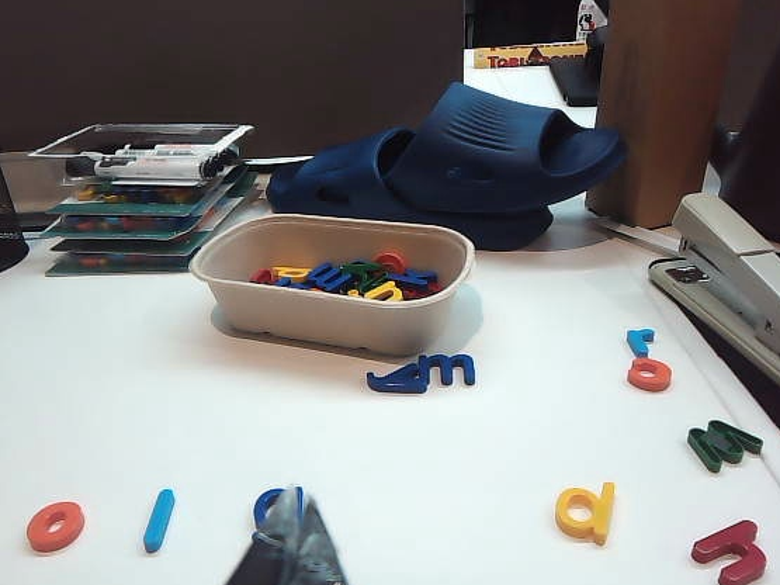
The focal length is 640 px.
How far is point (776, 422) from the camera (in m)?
0.329
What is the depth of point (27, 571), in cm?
28.2
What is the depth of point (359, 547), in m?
0.280
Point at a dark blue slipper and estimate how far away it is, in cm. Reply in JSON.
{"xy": [486, 155], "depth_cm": 49.5}
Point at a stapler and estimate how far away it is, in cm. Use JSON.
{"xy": [731, 279], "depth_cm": 39.1}
